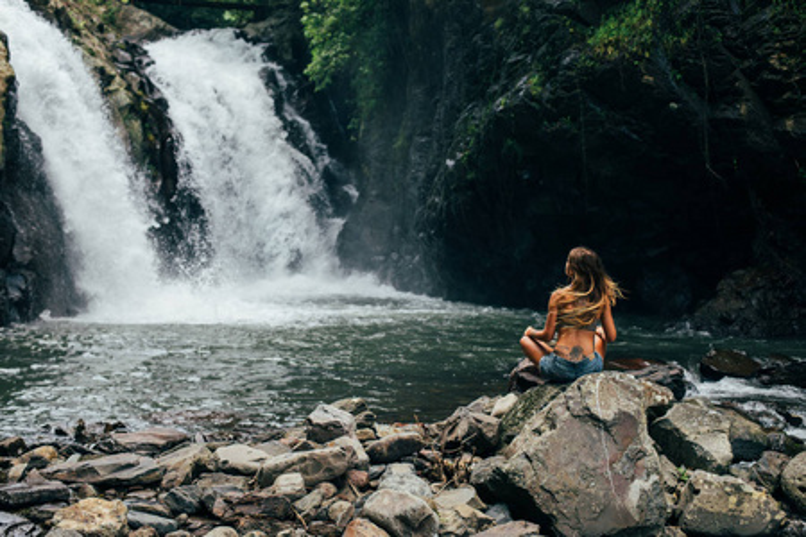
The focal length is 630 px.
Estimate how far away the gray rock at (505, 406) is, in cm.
577.0
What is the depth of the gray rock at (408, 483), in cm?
450.0
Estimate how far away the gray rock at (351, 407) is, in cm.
630.1
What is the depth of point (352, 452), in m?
4.879
